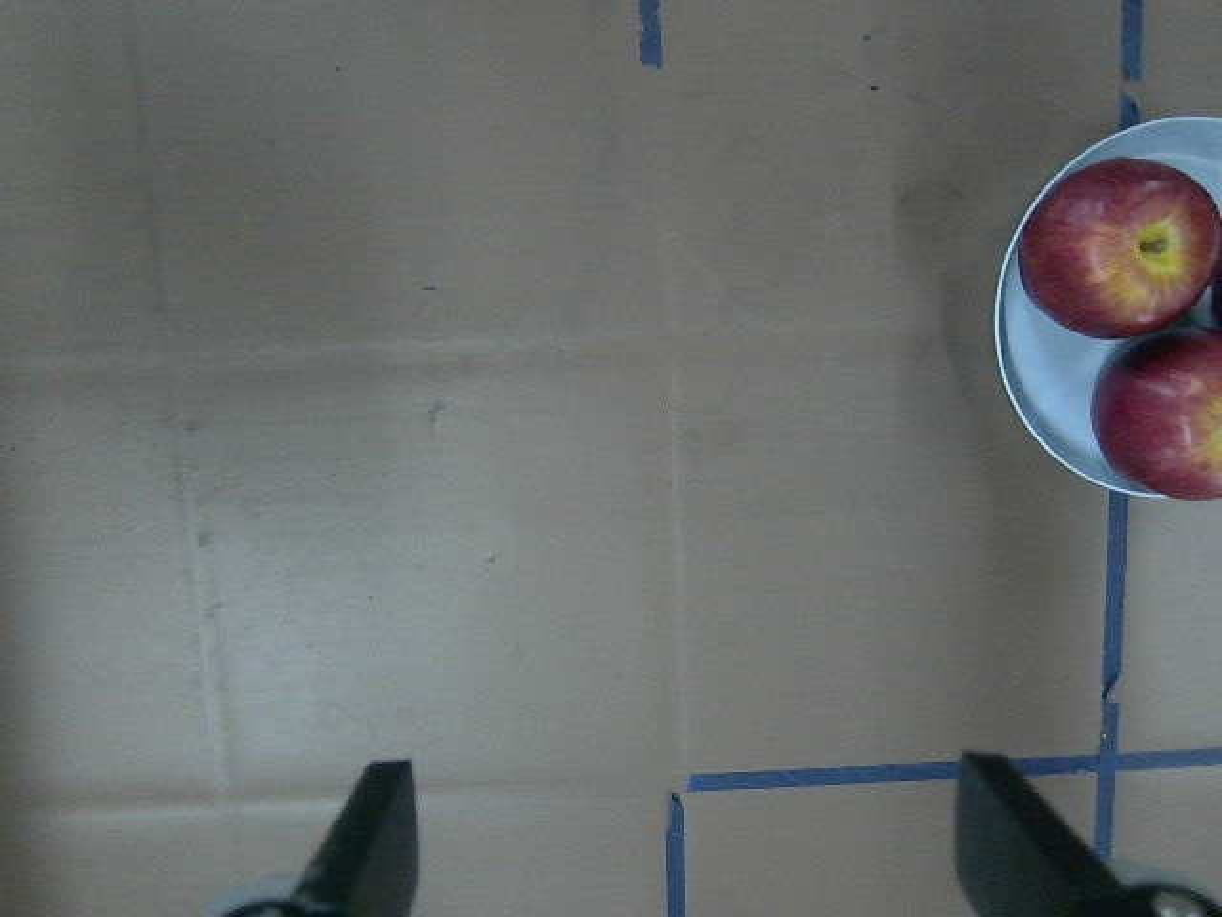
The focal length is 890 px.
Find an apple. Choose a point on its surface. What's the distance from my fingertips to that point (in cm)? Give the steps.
Where the fingertips would meet: pixel (680, 780), depth ≈ 16.0 cm
Apple: pixel (1121, 243), depth ≈ 37.2 cm
Ahead = object depth - fingertip depth = 37.2 - 16.0 = 21.2 cm
Right of the fingertips ≈ 20.2 cm
Down from the fingertips ≈ -15.0 cm
Distance = √(ahead² + right² + down²) = √(21.2² + 20.2² + (-15.0)²) = 32.9 cm
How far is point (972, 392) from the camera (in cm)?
45.3
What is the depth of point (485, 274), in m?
0.44
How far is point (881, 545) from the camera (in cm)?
46.4
